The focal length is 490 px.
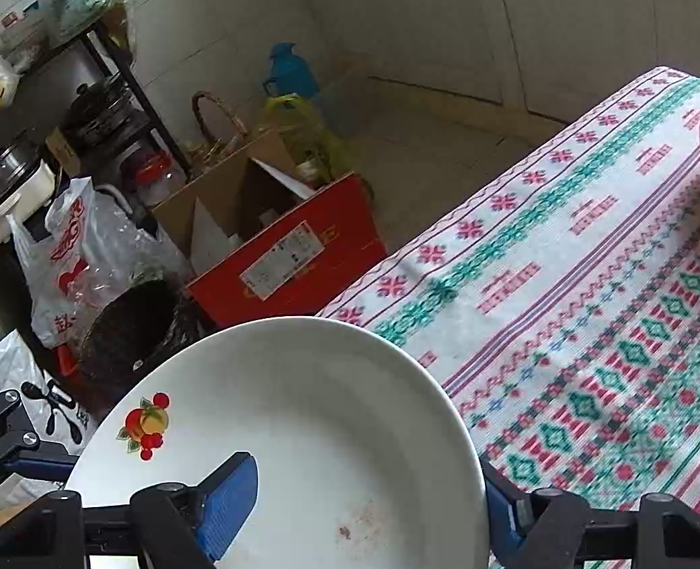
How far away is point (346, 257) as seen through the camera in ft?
2.728

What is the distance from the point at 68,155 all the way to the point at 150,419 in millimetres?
1274

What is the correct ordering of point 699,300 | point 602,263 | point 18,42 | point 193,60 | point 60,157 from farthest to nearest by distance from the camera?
point 193,60
point 60,157
point 18,42
point 602,263
point 699,300

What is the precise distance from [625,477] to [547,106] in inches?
45.69

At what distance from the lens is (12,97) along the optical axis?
868 mm

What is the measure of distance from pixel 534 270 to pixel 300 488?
155 millimetres

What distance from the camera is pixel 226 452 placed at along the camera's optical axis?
17.4 centimetres

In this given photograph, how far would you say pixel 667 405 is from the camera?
16.7 cm

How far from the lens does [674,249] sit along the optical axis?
216 millimetres

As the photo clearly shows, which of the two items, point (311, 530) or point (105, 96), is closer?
point (311, 530)

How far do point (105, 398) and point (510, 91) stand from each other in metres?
1.179

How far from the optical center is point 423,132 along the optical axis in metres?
1.492

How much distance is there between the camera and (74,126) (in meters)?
1.214

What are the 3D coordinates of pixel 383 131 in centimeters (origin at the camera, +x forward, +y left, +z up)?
(157.7, -10.6, 49.9)

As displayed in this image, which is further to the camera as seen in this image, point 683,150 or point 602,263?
point 683,150

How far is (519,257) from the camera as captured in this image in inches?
9.63

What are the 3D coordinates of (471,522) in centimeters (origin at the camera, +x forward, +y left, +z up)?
(11.2, -3.0, -5.8)

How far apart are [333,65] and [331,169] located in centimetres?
72.7

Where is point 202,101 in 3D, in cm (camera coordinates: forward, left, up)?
(149.1, 46.8, 59.6)

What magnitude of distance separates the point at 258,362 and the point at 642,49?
998mm

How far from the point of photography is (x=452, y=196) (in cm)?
123.4

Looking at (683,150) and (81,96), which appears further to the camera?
(81,96)

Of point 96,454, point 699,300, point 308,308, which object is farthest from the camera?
point 308,308
